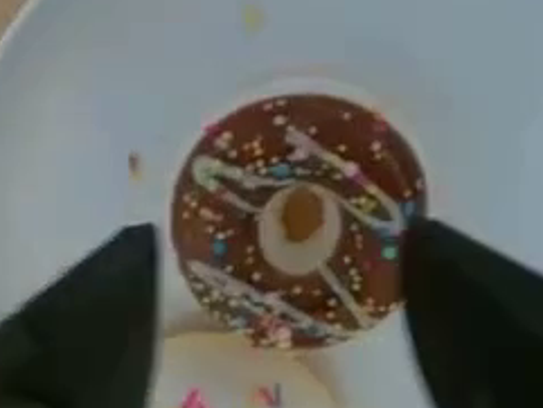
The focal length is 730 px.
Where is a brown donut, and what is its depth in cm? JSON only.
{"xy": [298, 197], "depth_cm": 12.0}
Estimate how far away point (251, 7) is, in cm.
12.7
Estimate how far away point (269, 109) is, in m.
0.118
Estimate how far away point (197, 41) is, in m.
0.129
